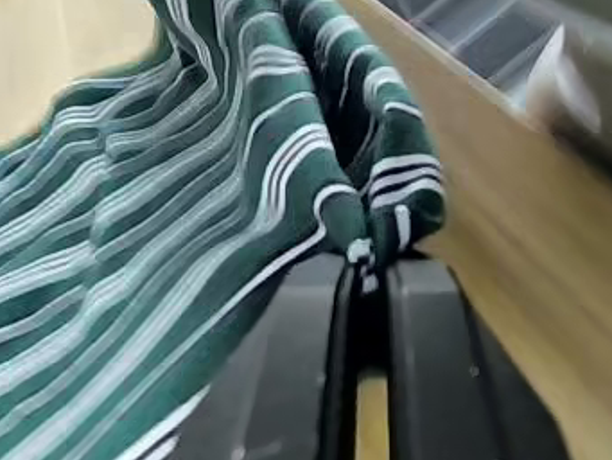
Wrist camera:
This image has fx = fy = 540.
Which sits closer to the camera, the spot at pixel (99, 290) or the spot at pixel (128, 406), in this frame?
spot at pixel (128, 406)
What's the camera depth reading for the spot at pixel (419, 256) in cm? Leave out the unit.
8.9
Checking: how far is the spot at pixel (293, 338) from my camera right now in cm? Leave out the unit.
7.2
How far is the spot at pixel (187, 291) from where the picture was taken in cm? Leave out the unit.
13.3
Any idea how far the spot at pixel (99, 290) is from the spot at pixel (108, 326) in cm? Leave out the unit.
1.6
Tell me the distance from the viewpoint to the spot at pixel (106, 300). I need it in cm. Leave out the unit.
15.6
